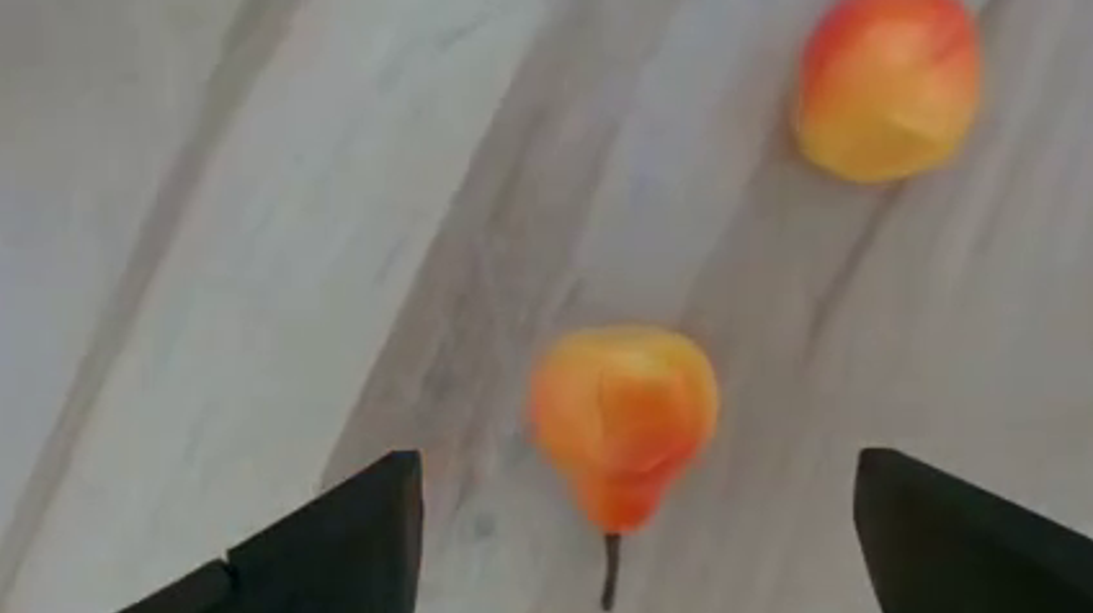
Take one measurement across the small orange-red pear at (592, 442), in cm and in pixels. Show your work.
Physical size ~ 2.5 cm
Edges: (530, 407), (668, 486)
Apparent size = sqrt((668 - 530)**2 + (486 - 407)**2) = 159 px
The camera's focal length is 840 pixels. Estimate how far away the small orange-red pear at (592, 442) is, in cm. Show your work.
Distance from the camera = focal length * physical size / apparent size = 840 * 2.5 / 159 = 13.2 cm
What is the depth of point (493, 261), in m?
0.15
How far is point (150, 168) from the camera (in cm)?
14.6
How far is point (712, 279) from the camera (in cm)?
15.4
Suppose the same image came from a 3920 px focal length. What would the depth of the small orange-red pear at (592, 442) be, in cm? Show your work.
Distance from the camera = focal length * physical size / apparent size = 3920 * 2.5 / 159 = 61.6 cm
